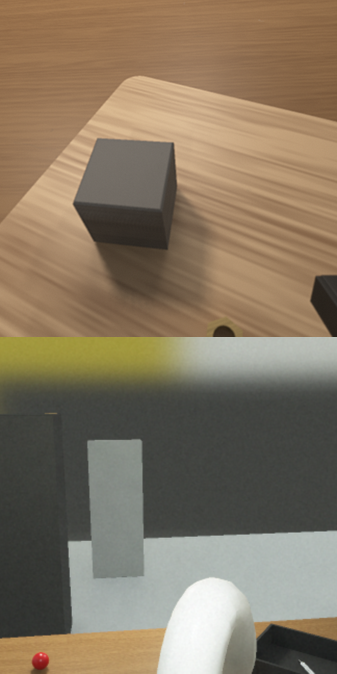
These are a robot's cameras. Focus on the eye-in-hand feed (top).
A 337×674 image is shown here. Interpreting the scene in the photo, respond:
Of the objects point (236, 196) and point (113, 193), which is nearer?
point (113, 193)

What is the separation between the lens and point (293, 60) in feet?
0.76

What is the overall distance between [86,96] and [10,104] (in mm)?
54

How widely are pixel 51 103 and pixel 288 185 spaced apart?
16.2 cm

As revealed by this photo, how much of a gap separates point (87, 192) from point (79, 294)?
47mm

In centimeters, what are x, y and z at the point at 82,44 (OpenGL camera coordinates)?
(-7.2, 10.4, -26.4)

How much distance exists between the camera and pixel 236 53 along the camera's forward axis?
0.24 meters

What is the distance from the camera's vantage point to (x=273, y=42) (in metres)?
0.25

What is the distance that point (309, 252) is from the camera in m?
0.14

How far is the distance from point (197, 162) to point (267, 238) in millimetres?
55

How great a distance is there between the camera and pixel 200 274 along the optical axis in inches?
5.46

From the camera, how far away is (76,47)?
261 mm

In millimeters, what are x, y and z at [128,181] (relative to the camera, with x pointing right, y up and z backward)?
(-16, -5, -128)

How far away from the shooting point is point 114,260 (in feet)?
0.48

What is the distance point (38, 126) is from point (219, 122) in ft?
0.38

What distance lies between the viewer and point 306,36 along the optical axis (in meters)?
0.25

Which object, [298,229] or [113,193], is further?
[298,229]

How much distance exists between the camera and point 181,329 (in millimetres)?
126

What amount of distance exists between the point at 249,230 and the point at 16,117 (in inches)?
6.53

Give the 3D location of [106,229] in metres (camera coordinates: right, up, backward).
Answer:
(-0.027, -0.027, -0.138)
